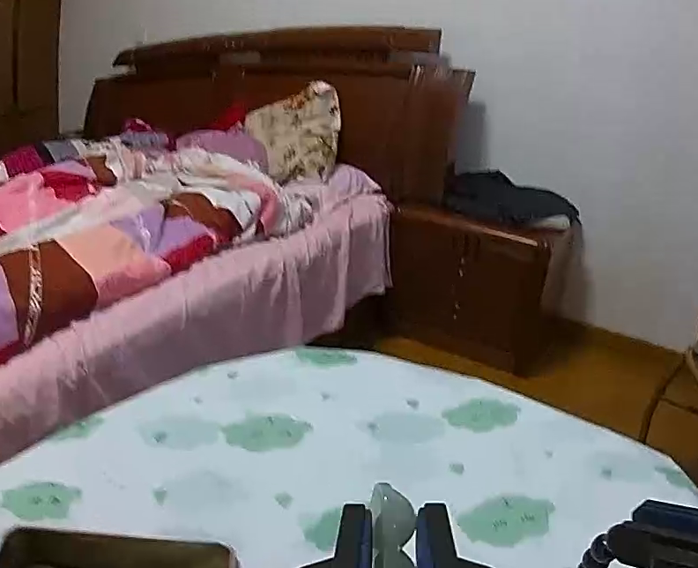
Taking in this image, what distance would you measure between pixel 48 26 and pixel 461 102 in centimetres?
278.1

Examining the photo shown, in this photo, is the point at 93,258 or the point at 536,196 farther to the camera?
the point at 536,196

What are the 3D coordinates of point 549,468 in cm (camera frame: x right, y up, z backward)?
(15.5, -14.0, -38.2)

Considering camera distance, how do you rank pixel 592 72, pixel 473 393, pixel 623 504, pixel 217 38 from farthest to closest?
pixel 217 38, pixel 592 72, pixel 473 393, pixel 623 504

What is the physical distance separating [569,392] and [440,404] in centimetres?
129.4

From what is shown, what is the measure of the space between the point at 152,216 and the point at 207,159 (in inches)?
14.50

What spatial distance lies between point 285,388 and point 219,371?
6.9 cm

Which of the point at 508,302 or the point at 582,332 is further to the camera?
the point at 582,332

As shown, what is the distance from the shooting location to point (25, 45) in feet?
8.951

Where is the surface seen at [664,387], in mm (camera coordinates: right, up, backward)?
(723, -215, -1081)

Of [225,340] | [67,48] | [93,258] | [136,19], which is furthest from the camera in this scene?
[67,48]

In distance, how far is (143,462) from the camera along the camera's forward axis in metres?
0.378

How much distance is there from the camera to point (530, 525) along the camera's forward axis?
33.2cm

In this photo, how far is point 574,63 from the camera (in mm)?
1647

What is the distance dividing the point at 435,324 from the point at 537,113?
32.61 inches

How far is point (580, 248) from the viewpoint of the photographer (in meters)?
1.818

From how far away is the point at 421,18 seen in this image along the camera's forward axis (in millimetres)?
1864

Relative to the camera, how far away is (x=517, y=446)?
1.336 ft

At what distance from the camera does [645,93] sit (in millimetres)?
1554

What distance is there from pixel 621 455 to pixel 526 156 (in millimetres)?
1605

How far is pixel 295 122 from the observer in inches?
71.42

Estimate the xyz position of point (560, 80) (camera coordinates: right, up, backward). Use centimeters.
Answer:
(70.5, 72.8, -168.7)

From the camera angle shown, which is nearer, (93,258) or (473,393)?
(473,393)
